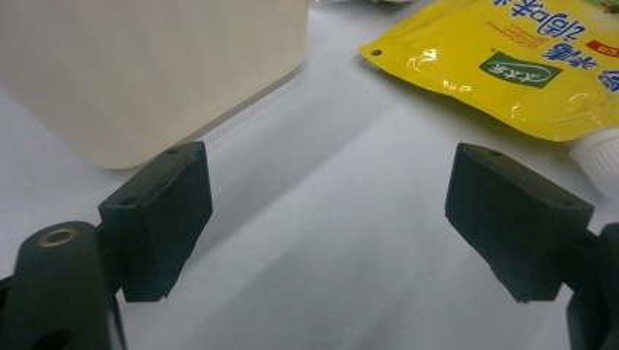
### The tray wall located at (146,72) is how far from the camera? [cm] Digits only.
11.9

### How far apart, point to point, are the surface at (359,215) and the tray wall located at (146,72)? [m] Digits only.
0.100

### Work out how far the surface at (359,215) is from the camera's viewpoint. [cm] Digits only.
13.3

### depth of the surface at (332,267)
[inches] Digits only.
4.7

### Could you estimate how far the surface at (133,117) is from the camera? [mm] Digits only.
128

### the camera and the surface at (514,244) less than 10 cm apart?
yes

